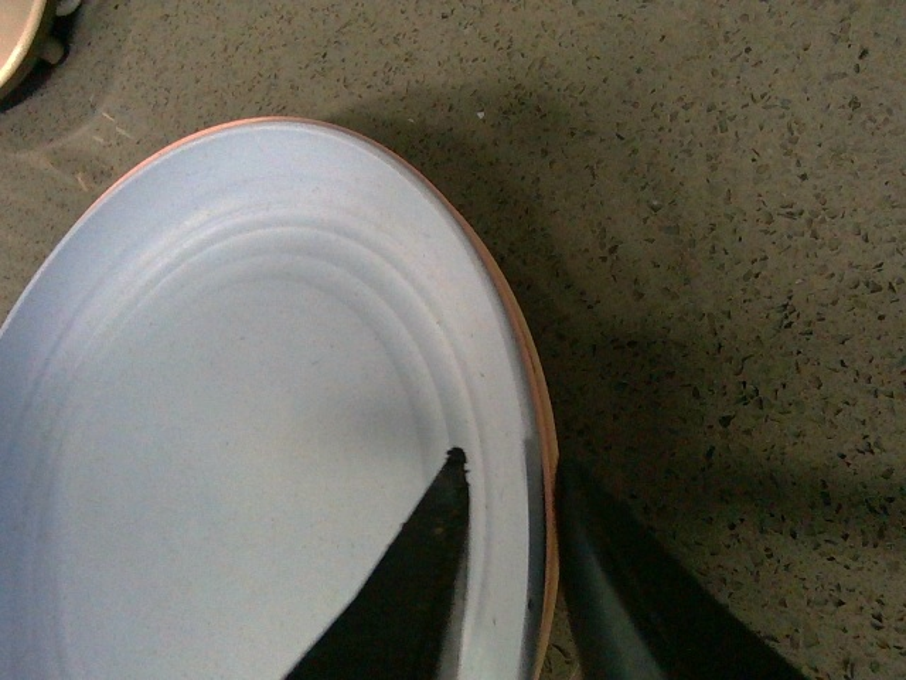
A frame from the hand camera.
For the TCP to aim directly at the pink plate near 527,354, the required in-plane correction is 0.3in right and 0.5in up.
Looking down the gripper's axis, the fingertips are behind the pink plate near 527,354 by 0.8in.
